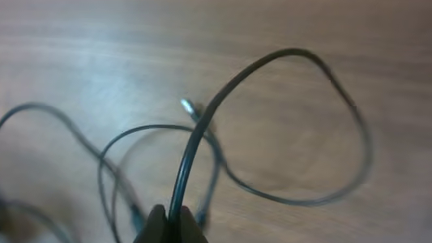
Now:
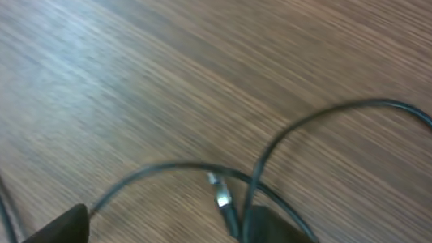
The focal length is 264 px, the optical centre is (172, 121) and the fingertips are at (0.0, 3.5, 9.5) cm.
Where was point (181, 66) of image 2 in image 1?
[172, 53]
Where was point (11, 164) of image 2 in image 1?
[95, 137]
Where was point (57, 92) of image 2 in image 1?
[104, 93]
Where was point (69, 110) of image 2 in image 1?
[113, 99]
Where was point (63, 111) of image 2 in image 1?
[110, 100]
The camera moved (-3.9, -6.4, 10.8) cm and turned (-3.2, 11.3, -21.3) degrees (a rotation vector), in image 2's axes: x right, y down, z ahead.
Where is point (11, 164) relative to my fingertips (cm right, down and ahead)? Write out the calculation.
Match in image 1: (95, 137)
Lens distortion: small
Without the rotation = (95, 137) rotated by (3.2, -11.3, 21.3) degrees = (37, 82)
Disparity in y = 82 - 164 = -82 px
Pixels from centre = 82 - 121 = -39 px
Depth = (focal length * move down - pixels from centre * move ahead) / disparity = (264 * (-6.4) - (-39) * 10.8) / (-82) = (-1689.6 - (-421.2)) / (-82) = -1268.4 / (-82) = 15.5 cm
Right of the camera = (x - centre x) * depth / focal length = (11 - 172) * 15.5 / 264 = -9.5 cm
Down from the camera = (y - centre y) * depth / focal length = (164 - 121) * 15.5 / 264 = 2.5 cm
From the fingertips = (right, down, depth) - fingertips = (-9.5, 2.5, 15.5) - (0.0, 3.5, 9.5) = (-9.5, -1.0, 6.0) cm
Would the fingertips close on that exact spot? no
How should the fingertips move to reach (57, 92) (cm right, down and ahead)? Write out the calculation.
Match in image 1: (104, 93)
Lens distortion: small
Without the rotation = (104, 93) rotated by (3.2, -11.3, 21.3) degrees = (64, 41)
Disparity in y = 41 - 92 = -51 px
Pixels from centre = 41 - 121 = -80 px
Depth = (focal length * move down - pixels from centre * move ahead) / disparity = (264 * (-6.4) - (-80) * 10.8) / (-51) = (-1689.6 - (-864)) / (-51) = -825.6 / (-51) = 16.2 cm
Right of the camera = (x - centre x) * depth / focal length = (57 - 172) * 16.2 / 264 = -7.1 cm
Down from the camera = (y - centre y) * depth / focal length = (92 - 121) * 16.2 / 264 = -1.8 cm
From the fingertips = (right, down, depth) - fingertips = (-7.1, -1.8, 16.2) - (0.0, 3.5, 9.5) = (-7.1, -5.3, 6.7) cm
Would the fingertips close on that exact spot? no
